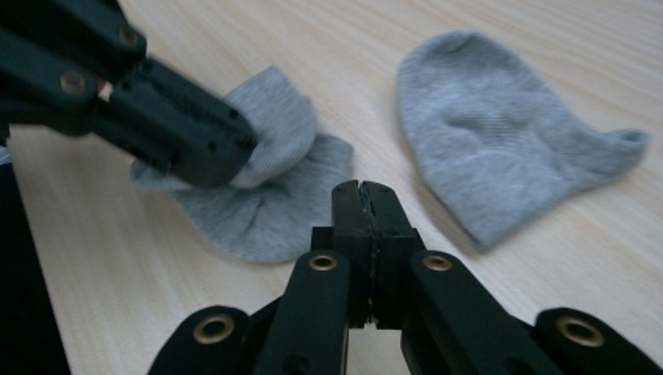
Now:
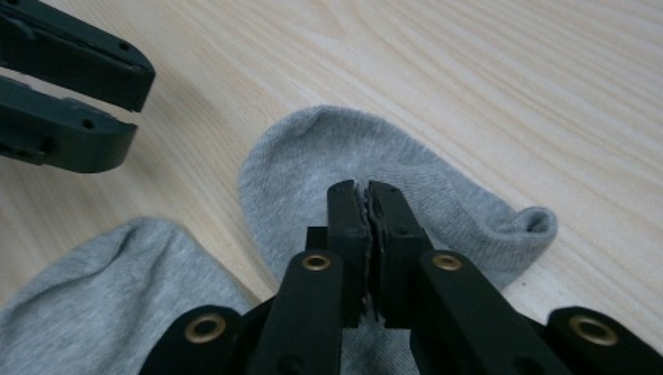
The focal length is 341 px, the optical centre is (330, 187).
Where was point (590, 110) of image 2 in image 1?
[541, 25]
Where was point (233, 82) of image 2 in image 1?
[281, 15]
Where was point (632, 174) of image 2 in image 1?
[567, 60]
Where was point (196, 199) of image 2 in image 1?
hidden
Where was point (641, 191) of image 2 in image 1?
[572, 69]
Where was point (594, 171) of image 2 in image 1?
[539, 59]
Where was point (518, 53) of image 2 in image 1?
out of view
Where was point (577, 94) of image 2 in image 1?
[533, 16]
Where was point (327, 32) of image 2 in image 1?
out of view
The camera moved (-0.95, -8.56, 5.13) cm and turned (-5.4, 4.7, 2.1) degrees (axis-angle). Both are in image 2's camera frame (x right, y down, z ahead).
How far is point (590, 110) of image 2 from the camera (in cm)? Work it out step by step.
Match in image 1: (541, 25)
Lens distortion: small
Corrected for the turn = (541, 25) rotated by (5.4, -4.7, -2.1) degrees = (507, -15)
Parallax in y = -15 − 110 = -125 px
Pixels from centre = -15 − 187 = -202 px
Depth = (focal length × move down − pixels from centre × move ahead) ÷ parallax = (341 × (-8.56) − (-202) × 5.13) ÷ (-125) = (-2918.96 − (-1036.26)) ÷ (-125) = -1882.7 ÷ (-125) = 15.1 cm
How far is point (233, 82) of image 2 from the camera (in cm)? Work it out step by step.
Match in image 1: (281, 15)
Lens distortion: small
Corrected for the turn = (281, 15) rotated by (5.4, -4.7, -2.1) degrees = (241, -28)
Parallax in y = -28 − 82 = -110 px
Pixels from centre = -28 − 187 = -215 px
Depth = (focal length × move down − pixels from centre × move ahead) ÷ parallax = (341 × (-8.56) − (-215) × 5.13) ÷ (-110) = (-2918.96 − (-1102.95)) ÷ (-110) = -1816.01 ÷ (-110) = 16.5 cm
